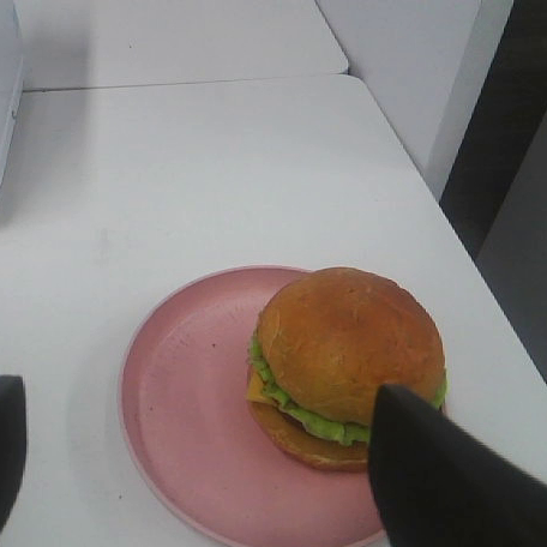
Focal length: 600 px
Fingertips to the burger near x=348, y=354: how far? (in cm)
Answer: 21.7
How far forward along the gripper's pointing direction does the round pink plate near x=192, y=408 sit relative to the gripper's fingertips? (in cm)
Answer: 23.7
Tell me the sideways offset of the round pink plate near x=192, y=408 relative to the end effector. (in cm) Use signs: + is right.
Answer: -0.4
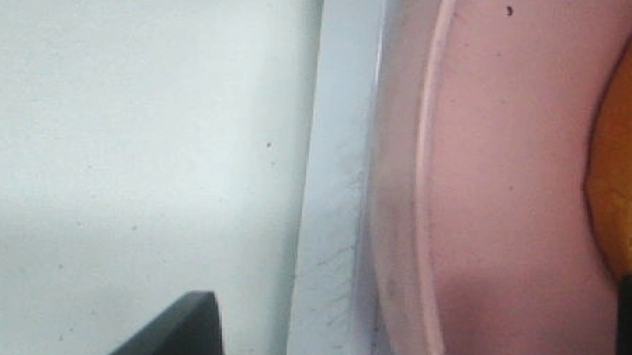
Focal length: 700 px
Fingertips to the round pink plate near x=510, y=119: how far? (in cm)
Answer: 9.0
